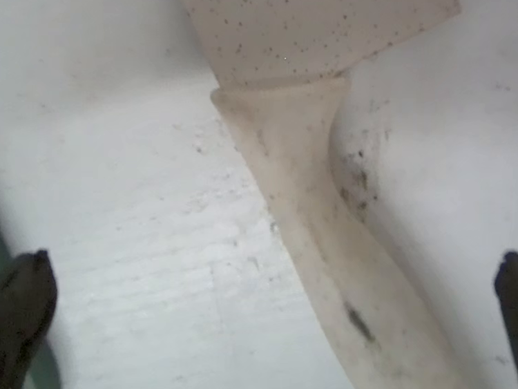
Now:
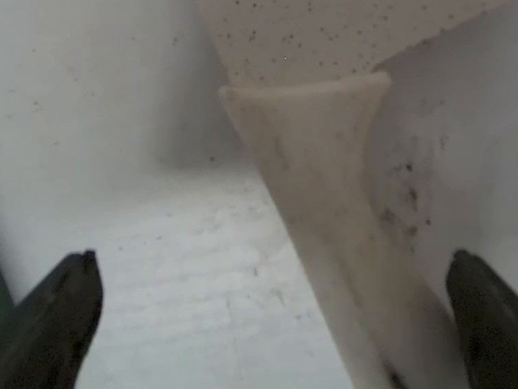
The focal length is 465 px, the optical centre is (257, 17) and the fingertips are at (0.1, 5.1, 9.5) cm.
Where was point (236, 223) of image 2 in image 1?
[219, 203]
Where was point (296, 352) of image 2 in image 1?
[269, 307]
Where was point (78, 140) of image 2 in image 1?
[81, 135]
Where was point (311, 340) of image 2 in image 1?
[281, 298]
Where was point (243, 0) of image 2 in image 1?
[231, 19]
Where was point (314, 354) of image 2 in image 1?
[284, 308]
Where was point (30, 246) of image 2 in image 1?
[38, 229]
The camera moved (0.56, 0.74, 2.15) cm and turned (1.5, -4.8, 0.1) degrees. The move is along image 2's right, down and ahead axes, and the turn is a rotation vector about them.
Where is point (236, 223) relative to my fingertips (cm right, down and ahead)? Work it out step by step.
In image 1: (219, 203)
Lens distortion: small
Corrected for the turn = (219, 203) rotated by (-1.5, 4.8, -0.1) degrees = (258, 217)
Shift in x = 258 − 236 = 22 px
Pixels from centre = 258 − 257 = 1 px
Depth = (focal length × move right − pixels from centre × move ahead) / shift = (465 × 0.56 − 1 × 2.15) / 22 = (260.4 − 2.15) / 22 = 258.25 / 22 = 11.7 cm
Right of the camera ≈ -0.5 cm
Down from the camera ≈ 4.8 cm
Offset = (right, down, depth) − fingertips = (-0.5, 4.8, 11.7) − (0.1, 5.1, 9.5) = (-0.6, -0.3, 2.2) cm
Is that point where the fingertips would close? no
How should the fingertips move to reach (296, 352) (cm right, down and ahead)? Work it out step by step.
In image 1: (269, 307)
Lens distortion: small
Corrected for the turn = (269, 307) rotated by (-1.5, 4.8, -0.1) degrees = (309, 326)
Shift in y = 326 − 352 = -26 px
Pixels from centre = 326 − 17 = 309 px
Depth = (focal length × move down − pixels from centre × move ahead) / shift = (465 × 0.74 − 309 × 2.15) / (-26) = (344.1 − 664.35) / (-26) = -320.25 / (-26) = 12.3 cm
Right of the camera ≈ 1.0 cm
Down from the camera ≈ 8.3 cm
Offset = (right, down, depth) − fingertips = (1.0, 8.3, 12.3) − (0.1, 5.1, 9.5) = (0.9, 3.2, 2.8) cm
Is that point where the fingertips would close? no
